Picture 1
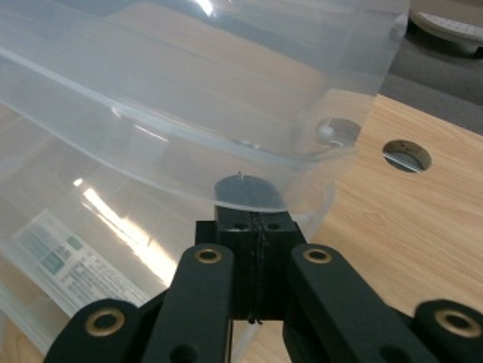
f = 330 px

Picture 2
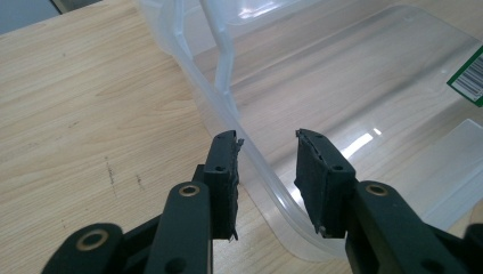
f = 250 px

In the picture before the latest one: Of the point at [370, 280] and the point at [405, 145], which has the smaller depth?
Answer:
The point at [370, 280].
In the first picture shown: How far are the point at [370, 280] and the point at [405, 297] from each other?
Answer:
1 inch.
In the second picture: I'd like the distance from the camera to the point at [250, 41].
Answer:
11 inches.
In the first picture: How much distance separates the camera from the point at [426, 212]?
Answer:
13 inches.
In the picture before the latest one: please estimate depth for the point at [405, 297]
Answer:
11 inches.
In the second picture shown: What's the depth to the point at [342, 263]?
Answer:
7 inches.
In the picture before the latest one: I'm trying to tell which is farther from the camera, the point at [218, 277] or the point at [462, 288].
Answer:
The point at [462, 288].
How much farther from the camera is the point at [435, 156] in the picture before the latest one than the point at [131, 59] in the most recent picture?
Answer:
3 inches.
